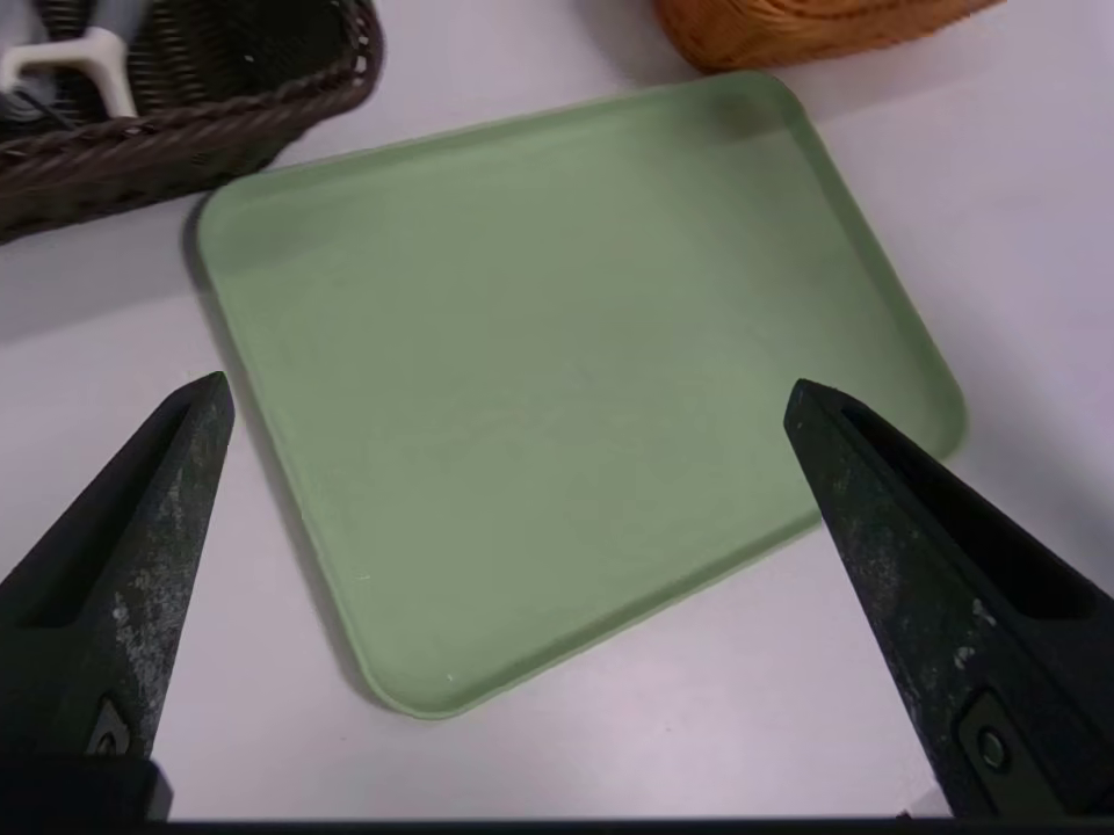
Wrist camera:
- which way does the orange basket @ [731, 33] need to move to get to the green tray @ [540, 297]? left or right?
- left
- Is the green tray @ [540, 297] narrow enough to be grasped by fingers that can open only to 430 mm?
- yep
